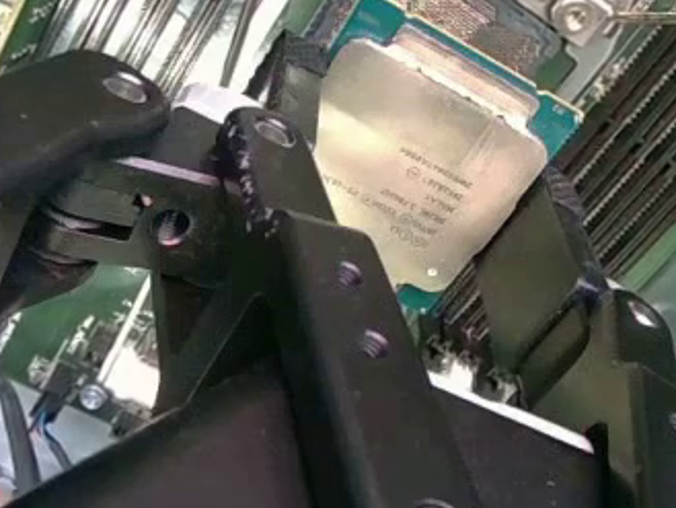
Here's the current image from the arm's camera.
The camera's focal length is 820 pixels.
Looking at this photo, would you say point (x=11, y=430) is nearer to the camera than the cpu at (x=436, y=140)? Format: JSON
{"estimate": false}
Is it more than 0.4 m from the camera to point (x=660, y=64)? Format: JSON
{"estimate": false}
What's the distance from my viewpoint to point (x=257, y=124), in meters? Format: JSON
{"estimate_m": 0.114}
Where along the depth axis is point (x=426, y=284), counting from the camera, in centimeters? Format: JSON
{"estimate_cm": 16.2}
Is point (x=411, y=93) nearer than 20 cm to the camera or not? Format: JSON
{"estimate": true}
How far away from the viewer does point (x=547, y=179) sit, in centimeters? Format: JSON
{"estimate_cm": 15.0}
